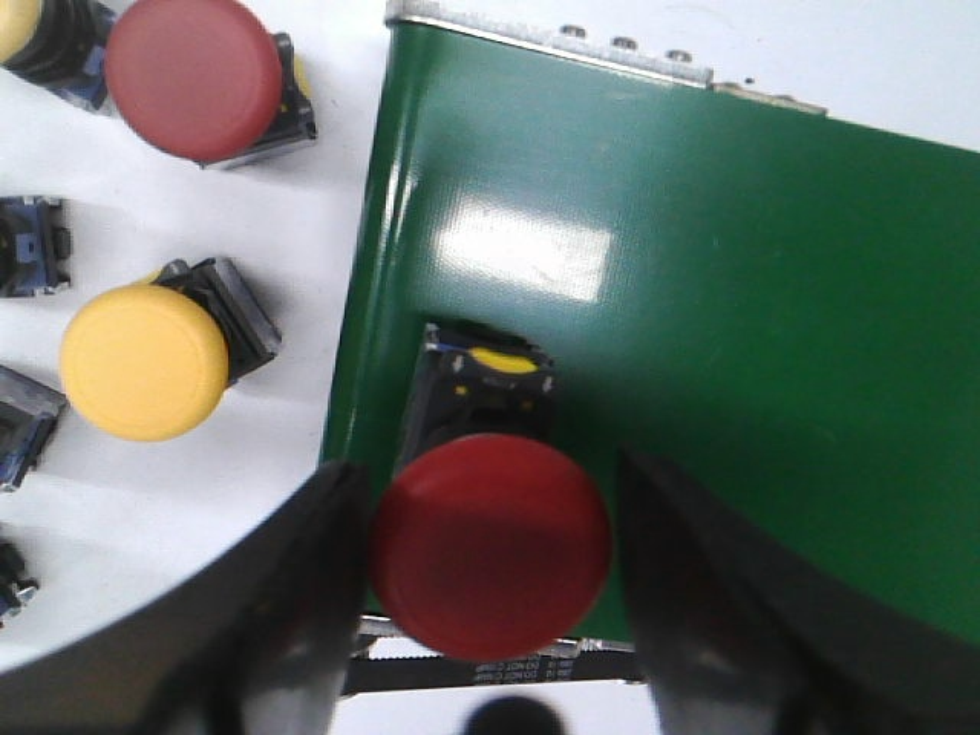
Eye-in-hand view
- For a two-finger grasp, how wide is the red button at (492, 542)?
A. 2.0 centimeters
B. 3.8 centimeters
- B. 3.8 centimeters
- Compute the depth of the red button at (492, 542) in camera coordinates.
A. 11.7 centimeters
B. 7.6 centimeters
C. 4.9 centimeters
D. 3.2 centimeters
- A. 11.7 centimeters
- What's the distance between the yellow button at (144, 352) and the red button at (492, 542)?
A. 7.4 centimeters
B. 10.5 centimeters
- B. 10.5 centimeters
